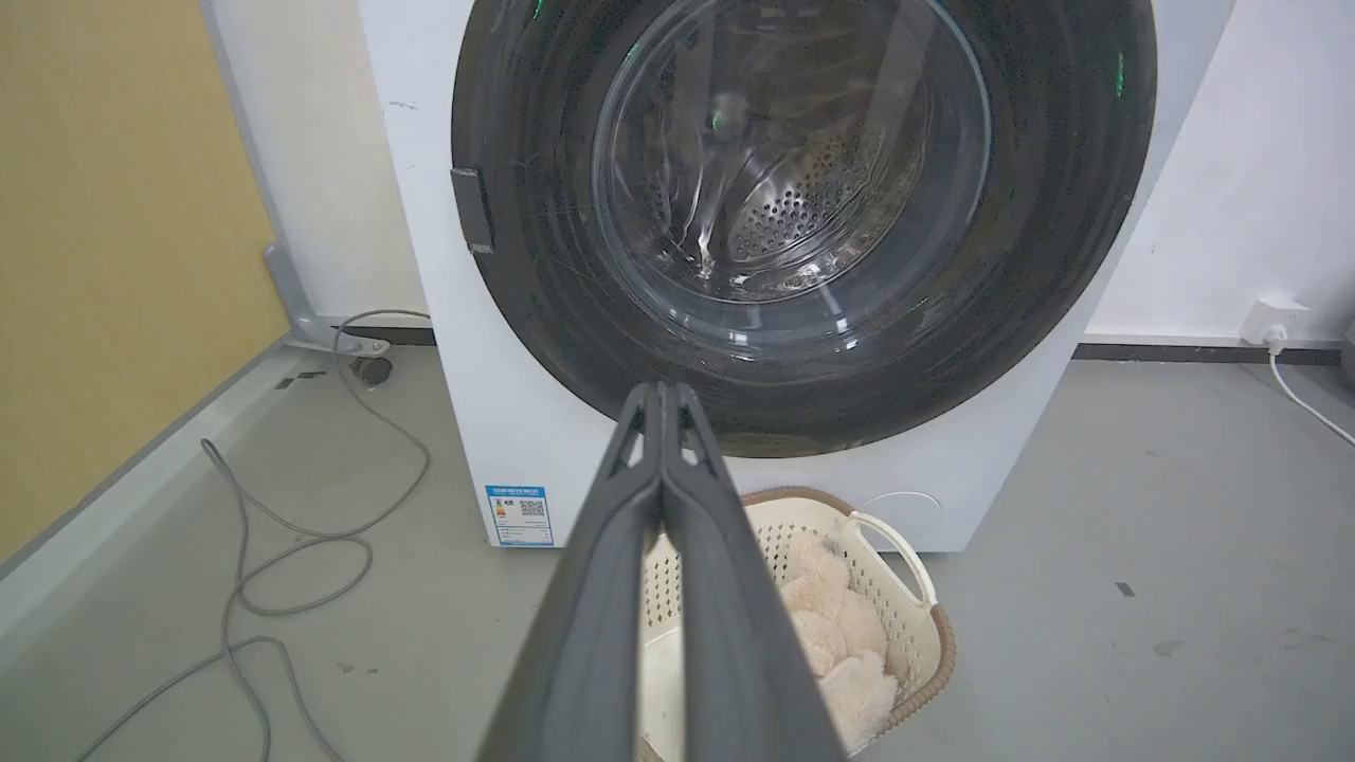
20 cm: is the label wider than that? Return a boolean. False
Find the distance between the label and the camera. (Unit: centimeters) 64 cm
